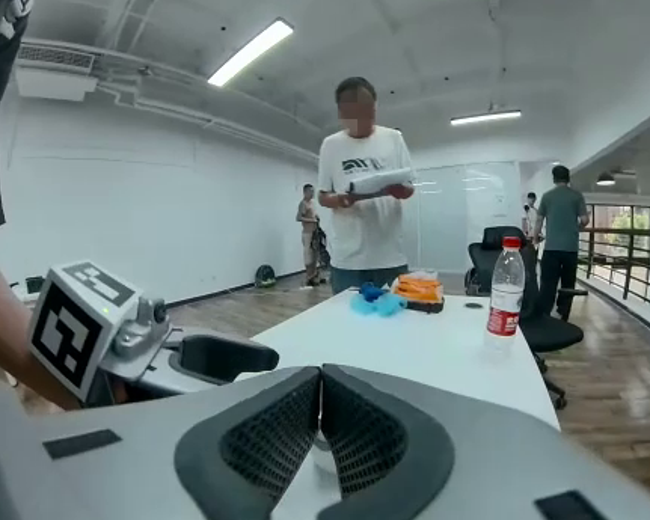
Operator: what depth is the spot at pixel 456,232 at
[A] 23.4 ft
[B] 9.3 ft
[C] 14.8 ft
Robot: C
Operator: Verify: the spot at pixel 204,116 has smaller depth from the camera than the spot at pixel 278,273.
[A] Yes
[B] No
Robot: A
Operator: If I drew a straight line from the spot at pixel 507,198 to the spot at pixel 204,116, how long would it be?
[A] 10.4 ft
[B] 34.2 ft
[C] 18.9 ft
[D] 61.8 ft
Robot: C
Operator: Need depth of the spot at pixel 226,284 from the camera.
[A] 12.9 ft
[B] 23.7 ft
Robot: A
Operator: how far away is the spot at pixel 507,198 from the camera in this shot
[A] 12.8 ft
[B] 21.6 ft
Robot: A
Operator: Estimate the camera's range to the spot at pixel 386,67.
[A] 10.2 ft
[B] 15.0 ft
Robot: A
